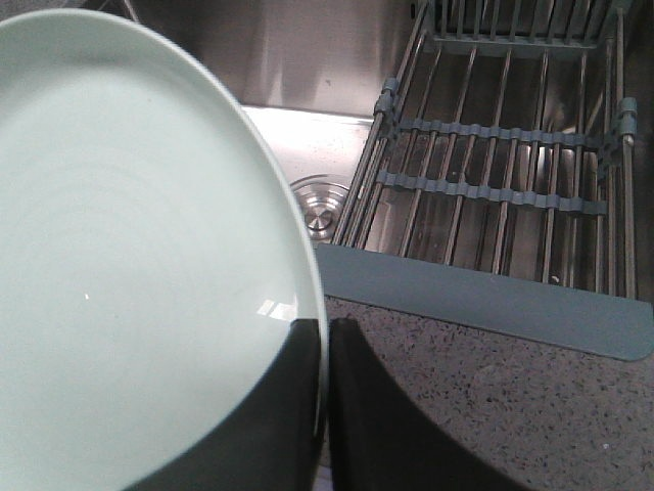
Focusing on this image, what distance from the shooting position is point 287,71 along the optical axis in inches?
24.83

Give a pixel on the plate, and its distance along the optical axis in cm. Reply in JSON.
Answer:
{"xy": [134, 257], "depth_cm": 15.1}

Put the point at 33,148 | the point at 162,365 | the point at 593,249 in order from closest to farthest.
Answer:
the point at 162,365
the point at 33,148
the point at 593,249

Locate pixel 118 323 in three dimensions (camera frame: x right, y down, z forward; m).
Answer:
(-0.061, 0.028, 0.149)

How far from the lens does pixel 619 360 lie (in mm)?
248

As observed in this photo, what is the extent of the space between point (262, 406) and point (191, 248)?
79 mm

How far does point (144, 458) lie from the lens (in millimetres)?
139

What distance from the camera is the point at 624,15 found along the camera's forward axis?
0.448m

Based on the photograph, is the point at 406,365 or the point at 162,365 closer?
the point at 162,365

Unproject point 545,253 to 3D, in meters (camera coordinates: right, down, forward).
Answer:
(0.165, 0.019, 0.377)

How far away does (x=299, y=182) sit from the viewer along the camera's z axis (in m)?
0.610

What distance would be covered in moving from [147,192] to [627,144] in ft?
1.074

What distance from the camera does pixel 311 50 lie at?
597 millimetres

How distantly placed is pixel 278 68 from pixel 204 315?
0.539 metres

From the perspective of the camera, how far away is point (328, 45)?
22.99 inches

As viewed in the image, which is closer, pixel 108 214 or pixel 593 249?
pixel 108 214

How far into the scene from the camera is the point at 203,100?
15.0 cm

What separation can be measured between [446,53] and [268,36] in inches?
8.45
